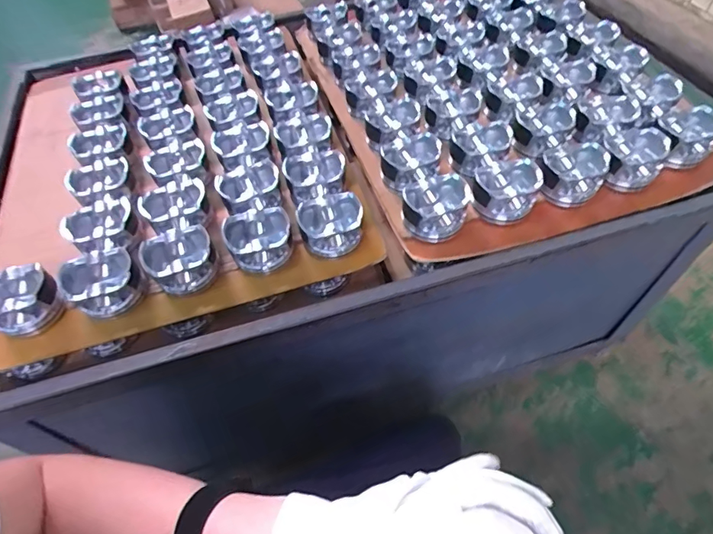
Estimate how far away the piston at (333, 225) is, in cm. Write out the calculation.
Endpoints: (295, 215), (363, 215)
Real span ≈ 8.7 cm
Span in the image = 363 - 295 = 68 px
Focal length ≈ 460 px
Distance from the camera = focal length × real span / span in the image = 460 × 8.7 / 68 = 58.9 cm
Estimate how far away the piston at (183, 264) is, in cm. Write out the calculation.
Endpoints: (145, 273), (214, 245)
Real span ≈ 9.1 cm
Span in the image = √((214 - 145)² + (273 - 245)²) = 74 px
Distance from the camera = focal length × real span / span in the image = 460 × 9.1 / 74 = 56.6 cm
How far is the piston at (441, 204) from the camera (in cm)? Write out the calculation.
Endpoints: (401, 201), (472, 201)
Real span ≈ 9.1 cm
Span in the image = 472 - 401 = 71 px
Distance from the camera = focal length × real span / span in the image = 460 × 9.1 / 71 = 59.0 cm
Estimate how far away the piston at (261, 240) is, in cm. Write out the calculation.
Endpoints: (223, 240), (292, 240)
Real span ≈ 8.7 cm
Span in the image = 292 - 223 = 69 px
Distance from the camera = focal length × real span / span in the image = 460 × 8.7 / 69 = 58.0 cm
